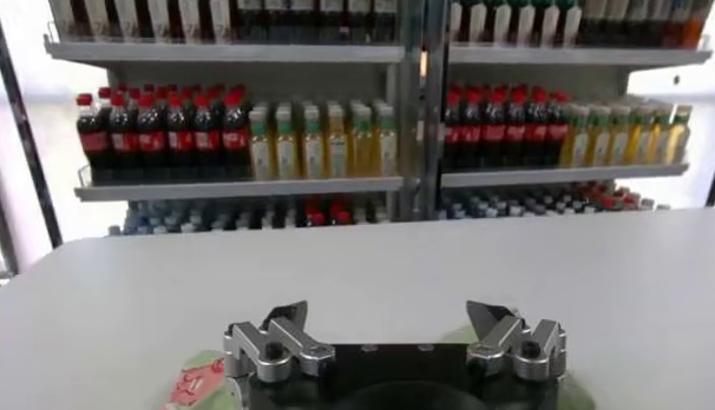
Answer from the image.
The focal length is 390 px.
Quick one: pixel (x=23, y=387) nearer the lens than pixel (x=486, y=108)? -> Yes
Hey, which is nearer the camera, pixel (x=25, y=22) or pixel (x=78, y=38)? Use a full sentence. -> The nearer to the camera, of pixel (x=25, y=22) and pixel (x=78, y=38), is pixel (x=78, y=38).
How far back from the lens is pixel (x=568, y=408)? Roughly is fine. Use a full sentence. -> The depth of pixel (x=568, y=408) is 286 mm.
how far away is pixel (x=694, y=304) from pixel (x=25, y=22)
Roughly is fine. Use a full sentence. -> From pixel (x=25, y=22) to pixel (x=694, y=304) it is 1934 mm.
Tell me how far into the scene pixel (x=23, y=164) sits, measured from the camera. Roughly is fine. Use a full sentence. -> The picture puts pixel (x=23, y=164) at a depth of 1582 mm.
